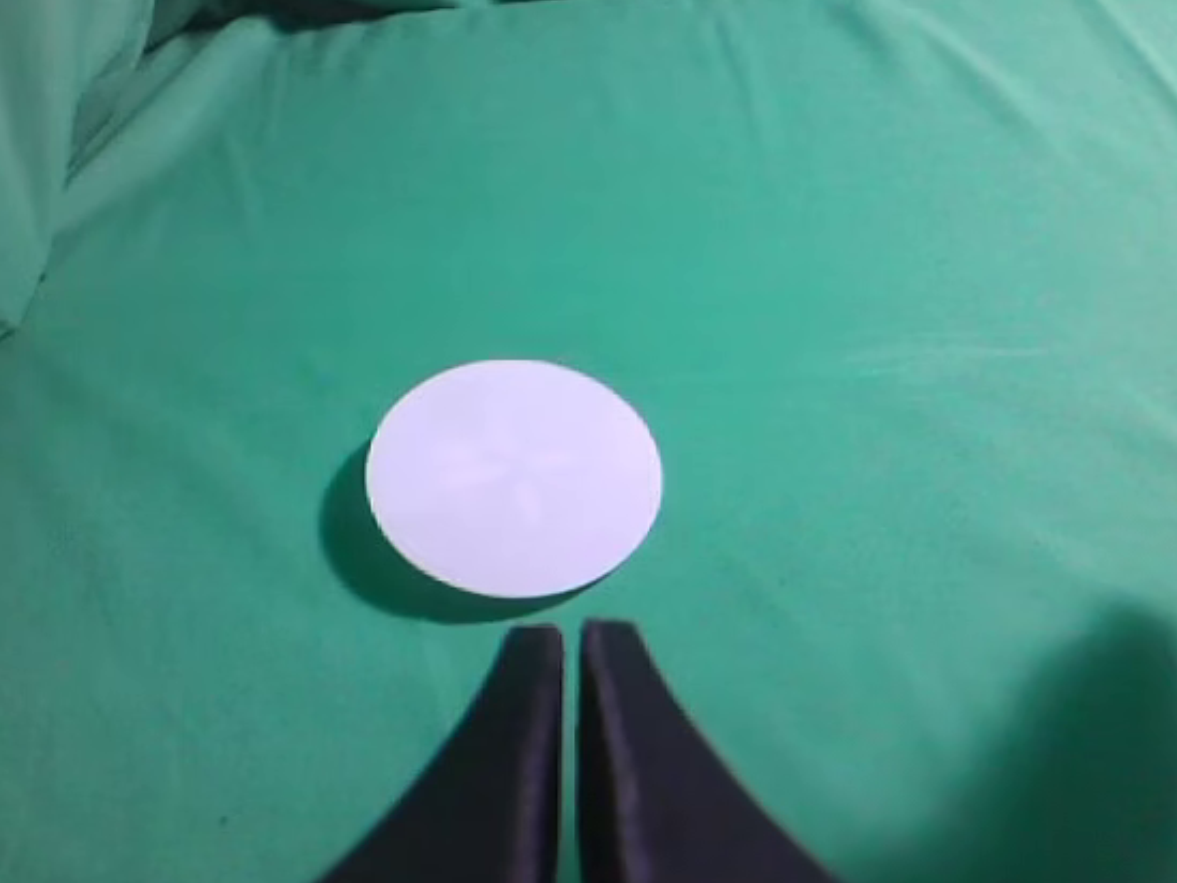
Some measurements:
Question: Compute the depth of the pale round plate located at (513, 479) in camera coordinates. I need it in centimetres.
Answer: Roughly 42.2 cm

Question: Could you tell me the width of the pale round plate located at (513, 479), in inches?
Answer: Roughly 4.7 in

